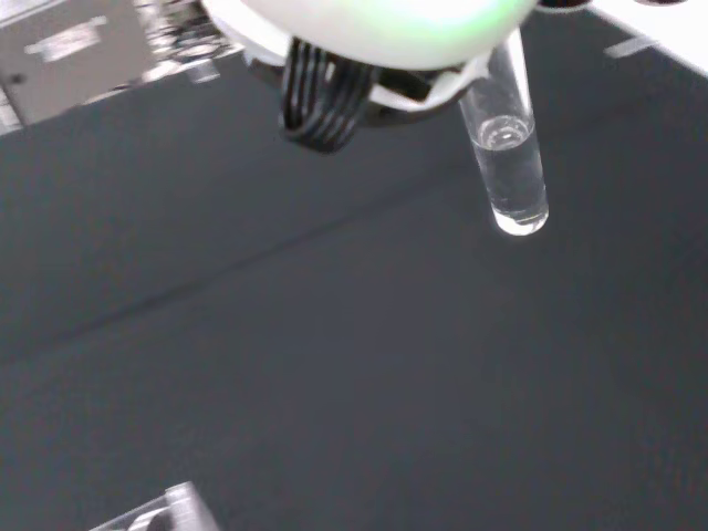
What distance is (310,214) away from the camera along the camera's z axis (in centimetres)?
57.8

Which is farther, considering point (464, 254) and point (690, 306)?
point (464, 254)

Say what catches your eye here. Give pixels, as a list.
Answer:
- tube [507, 165]

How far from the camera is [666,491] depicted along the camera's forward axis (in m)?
0.38

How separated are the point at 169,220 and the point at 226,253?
7.4 cm

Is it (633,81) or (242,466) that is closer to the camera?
(242,466)

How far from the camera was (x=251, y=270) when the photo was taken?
540 millimetres

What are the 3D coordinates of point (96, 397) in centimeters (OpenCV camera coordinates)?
(-18.1, 9.1, 47.3)

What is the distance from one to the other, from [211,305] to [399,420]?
0.18 meters

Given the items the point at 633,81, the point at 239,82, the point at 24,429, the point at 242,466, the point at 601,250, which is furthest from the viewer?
the point at 239,82

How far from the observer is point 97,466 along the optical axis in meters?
0.44

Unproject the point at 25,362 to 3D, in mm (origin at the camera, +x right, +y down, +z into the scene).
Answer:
(-244, 71, 504)

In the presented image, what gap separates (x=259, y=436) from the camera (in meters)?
0.44

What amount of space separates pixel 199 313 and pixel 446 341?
0.19m

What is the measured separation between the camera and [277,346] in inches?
19.09

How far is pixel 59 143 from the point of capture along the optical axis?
0.70 meters

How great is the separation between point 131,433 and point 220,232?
0.625 ft

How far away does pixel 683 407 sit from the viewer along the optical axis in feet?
1.36
